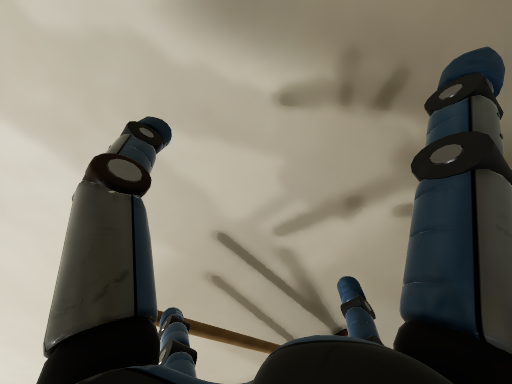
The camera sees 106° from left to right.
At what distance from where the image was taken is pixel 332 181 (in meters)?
0.282

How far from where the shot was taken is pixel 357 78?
0.740 ft

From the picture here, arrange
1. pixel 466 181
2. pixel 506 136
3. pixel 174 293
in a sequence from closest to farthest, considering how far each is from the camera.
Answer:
pixel 466 181 < pixel 506 136 < pixel 174 293

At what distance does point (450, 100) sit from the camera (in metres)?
0.083

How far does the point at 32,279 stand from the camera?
353 millimetres

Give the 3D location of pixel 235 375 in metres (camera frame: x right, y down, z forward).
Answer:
(-0.055, 0.494, 0.525)

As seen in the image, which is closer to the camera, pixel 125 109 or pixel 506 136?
pixel 125 109

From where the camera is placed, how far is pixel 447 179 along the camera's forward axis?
61 millimetres

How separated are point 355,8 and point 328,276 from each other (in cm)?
38.7

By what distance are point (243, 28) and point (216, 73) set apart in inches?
2.02

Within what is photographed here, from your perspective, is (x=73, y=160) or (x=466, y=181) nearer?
(x=466, y=181)

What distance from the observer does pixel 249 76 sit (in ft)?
0.729

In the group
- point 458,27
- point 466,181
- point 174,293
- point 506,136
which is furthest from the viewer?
point 174,293

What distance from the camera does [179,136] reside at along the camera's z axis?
249 mm

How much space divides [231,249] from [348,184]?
0.701 ft

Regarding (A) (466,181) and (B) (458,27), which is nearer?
(A) (466,181)

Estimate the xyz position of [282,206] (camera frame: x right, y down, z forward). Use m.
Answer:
(0.041, 0.022, 0.298)

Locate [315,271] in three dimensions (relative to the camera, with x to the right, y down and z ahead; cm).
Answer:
(11.0, 14.7, 36.1)

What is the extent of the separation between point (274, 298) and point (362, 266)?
0.179 meters

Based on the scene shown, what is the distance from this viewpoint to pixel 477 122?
6.9 cm

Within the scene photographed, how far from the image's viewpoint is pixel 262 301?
0.394 meters

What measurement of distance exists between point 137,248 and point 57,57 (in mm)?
284

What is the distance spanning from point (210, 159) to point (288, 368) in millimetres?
255
